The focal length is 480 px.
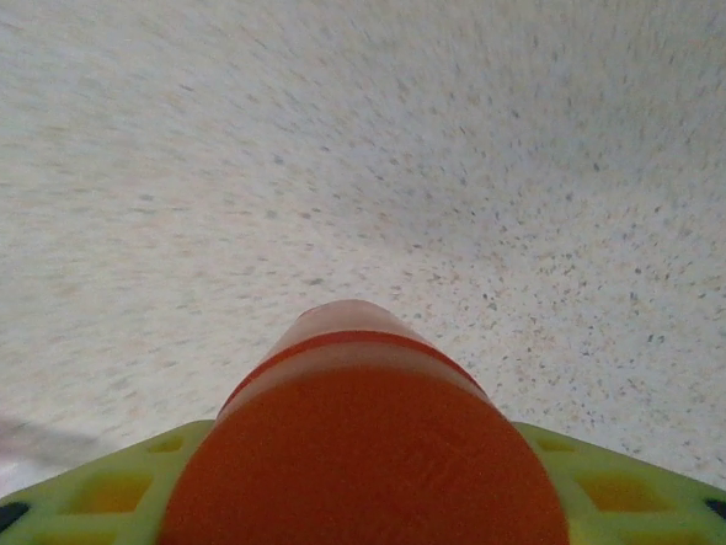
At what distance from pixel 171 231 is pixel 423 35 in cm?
19.3

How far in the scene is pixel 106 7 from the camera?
0.29m

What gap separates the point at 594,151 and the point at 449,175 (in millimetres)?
91

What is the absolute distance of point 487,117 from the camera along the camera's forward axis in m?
0.29

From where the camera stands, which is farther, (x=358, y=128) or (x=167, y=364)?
(x=358, y=128)

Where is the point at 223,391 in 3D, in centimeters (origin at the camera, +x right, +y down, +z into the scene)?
(-7.7, 6.6, 26.3)

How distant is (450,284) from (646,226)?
124 millimetres

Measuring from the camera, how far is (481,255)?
0.921 feet

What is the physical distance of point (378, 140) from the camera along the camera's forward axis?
0.29 metres

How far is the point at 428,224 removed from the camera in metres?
0.28

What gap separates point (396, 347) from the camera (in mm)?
71

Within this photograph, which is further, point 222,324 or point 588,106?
point 588,106

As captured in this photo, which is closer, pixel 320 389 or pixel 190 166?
pixel 320 389

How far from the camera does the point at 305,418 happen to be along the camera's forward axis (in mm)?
60

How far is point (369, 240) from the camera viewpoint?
27.8cm

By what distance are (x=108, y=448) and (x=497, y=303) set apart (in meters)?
0.23

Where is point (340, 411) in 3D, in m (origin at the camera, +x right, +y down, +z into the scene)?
(-0.003, 0.017, 0.060)

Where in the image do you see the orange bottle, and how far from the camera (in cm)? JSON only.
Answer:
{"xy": [359, 463], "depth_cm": 5.9}
